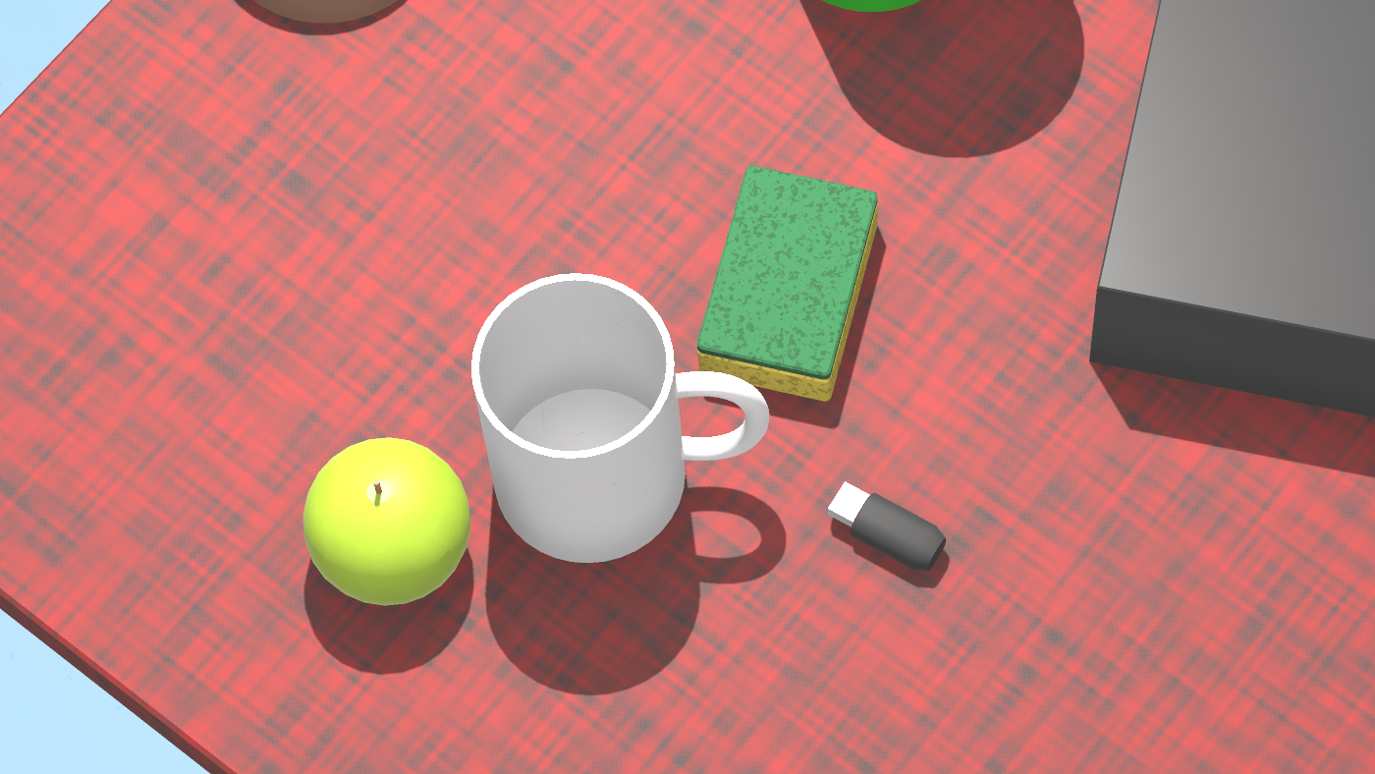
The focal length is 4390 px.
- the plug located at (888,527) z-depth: 1.81 m
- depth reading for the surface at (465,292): 1.88 m
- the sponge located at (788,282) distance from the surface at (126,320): 0.29 m
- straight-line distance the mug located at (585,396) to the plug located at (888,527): 0.14 m
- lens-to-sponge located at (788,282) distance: 1.85 m
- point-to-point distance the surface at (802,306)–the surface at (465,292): 0.15 m
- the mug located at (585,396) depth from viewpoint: 1.86 m
